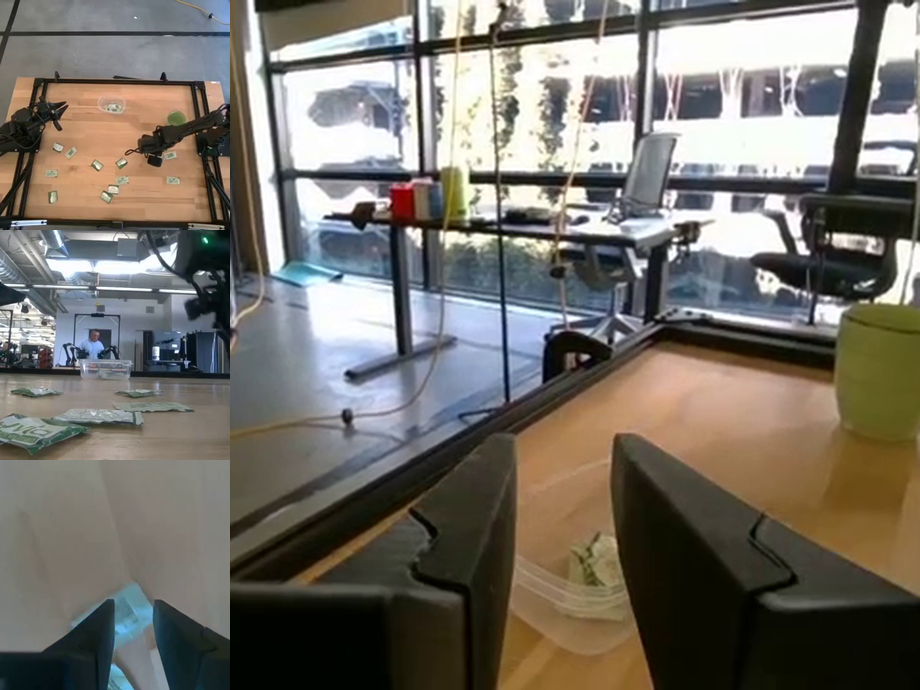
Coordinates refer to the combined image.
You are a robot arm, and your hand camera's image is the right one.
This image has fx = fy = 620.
Query: which of the surface at column 635, row 424 and the bin located at column 571, row 574 does the camera see from farther away
Result: The surface at column 635, row 424
Query: Is it the case that the surface at column 855, row 133 lies farther from the camera than the surface at column 735, row 249?
Result: Nope
Query: Is it the surface at column 673, row 384 or the surface at column 294, row 355 that's farther from the camera?
Result: The surface at column 294, row 355
